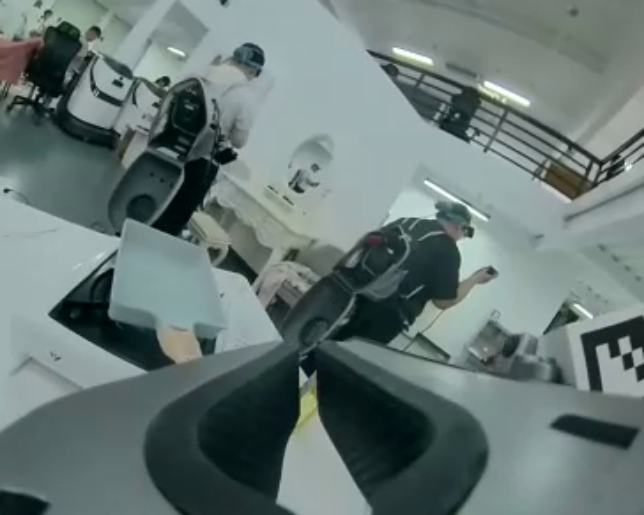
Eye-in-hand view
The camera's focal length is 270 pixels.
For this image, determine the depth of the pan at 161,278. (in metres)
around 0.354 m

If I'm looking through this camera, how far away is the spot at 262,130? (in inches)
around 98.5 in

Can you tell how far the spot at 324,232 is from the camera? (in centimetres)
around 232.0 cm

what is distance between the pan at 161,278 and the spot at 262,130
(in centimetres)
around 256.1 cm

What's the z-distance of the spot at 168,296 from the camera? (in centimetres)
around 33.6 cm

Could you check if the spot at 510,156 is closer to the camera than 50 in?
no

